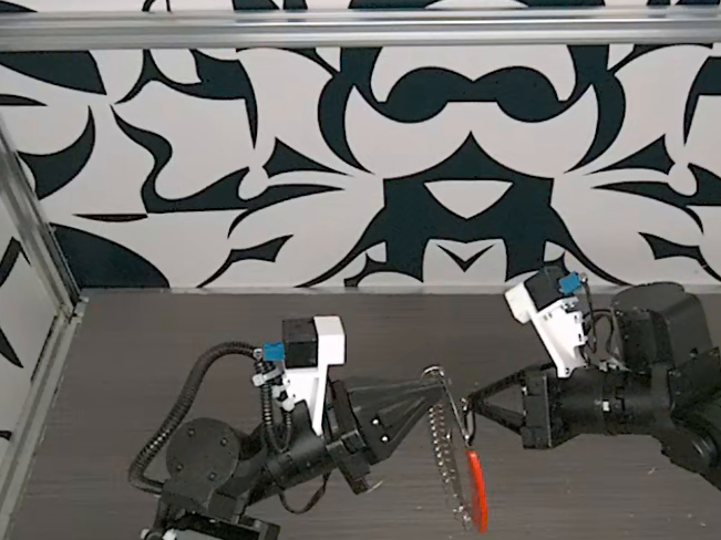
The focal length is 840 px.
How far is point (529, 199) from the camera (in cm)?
117.3
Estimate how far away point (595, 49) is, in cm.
99.6
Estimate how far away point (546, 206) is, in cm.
118.3
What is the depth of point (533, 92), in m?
1.046
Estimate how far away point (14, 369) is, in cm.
116.9
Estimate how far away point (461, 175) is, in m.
1.130
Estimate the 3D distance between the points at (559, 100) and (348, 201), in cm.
31.7
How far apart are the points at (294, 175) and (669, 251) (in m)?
0.560
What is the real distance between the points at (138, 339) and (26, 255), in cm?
19.1
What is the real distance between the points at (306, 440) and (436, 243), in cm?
60.6
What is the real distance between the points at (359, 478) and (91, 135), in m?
0.680
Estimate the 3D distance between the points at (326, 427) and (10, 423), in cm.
68.1
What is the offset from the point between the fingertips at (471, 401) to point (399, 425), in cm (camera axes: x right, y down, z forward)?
-6.4, 1.9, -6.3
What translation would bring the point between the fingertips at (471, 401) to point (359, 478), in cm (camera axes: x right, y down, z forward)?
-9.6, 6.1, -9.1
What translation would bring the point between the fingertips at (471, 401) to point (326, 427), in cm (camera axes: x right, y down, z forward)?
-12.2, 1.8, -10.4
